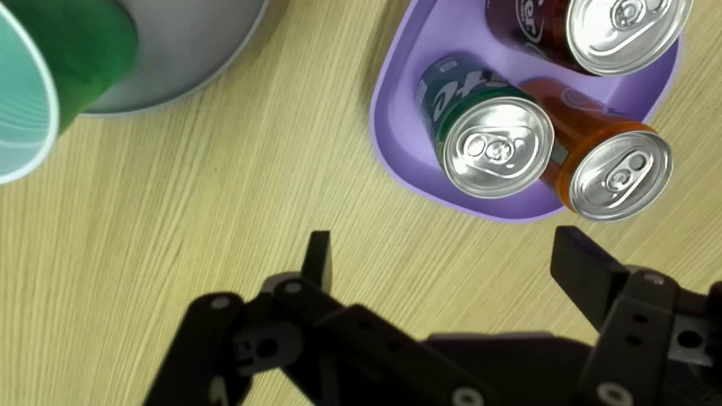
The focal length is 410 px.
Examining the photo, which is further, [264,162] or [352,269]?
[352,269]

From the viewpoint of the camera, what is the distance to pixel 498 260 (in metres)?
0.371

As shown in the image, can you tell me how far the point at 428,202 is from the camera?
1.115 ft

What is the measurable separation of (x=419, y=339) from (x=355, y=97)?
0.828ft

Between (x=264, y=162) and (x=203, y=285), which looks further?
(x=203, y=285)

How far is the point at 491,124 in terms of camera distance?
211 mm

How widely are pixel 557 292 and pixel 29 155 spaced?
405mm

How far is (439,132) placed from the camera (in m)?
0.223

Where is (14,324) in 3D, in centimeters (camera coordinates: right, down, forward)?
(-32.5, 11.3, 38.5)

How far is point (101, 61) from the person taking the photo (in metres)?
0.210

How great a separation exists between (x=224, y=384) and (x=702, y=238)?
43.5 cm

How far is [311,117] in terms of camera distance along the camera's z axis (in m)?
0.301

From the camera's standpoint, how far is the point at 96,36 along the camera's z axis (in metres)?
0.206

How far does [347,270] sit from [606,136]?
0.232 m

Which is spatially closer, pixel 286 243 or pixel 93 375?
pixel 286 243

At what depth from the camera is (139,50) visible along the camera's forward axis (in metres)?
0.269

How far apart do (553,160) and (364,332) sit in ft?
0.608

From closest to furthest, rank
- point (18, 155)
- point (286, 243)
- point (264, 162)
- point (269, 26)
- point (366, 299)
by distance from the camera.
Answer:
point (18, 155) → point (269, 26) → point (264, 162) → point (286, 243) → point (366, 299)

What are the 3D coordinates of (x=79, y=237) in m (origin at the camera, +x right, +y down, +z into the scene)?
(-0.235, 0.028, 0.343)

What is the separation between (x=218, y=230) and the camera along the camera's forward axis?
1.128ft

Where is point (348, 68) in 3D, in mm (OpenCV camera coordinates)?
(-11, -93, 285)

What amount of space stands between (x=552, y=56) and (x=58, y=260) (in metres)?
0.401

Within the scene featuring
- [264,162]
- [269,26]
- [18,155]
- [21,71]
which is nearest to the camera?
[18,155]
